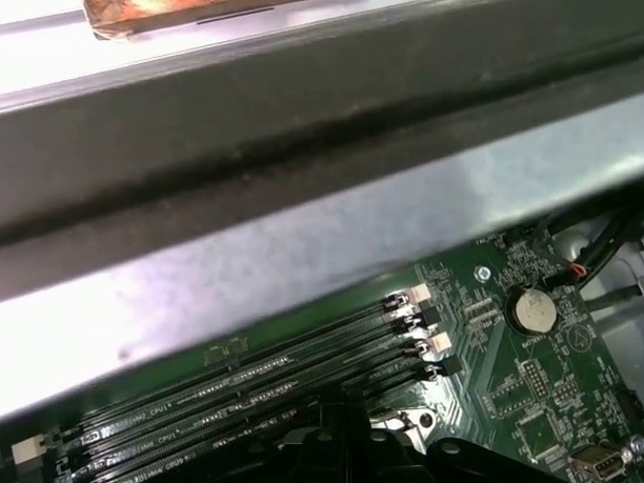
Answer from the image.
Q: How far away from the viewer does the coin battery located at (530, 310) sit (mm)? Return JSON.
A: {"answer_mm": 186}
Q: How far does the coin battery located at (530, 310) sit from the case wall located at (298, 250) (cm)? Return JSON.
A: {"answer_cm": 19}
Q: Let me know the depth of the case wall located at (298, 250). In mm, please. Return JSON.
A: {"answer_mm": 28}
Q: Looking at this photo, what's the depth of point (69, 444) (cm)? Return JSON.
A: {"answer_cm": 14}
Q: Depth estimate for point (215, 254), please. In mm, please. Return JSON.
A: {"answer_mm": 27}
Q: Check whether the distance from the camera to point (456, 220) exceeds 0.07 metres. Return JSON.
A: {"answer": false}
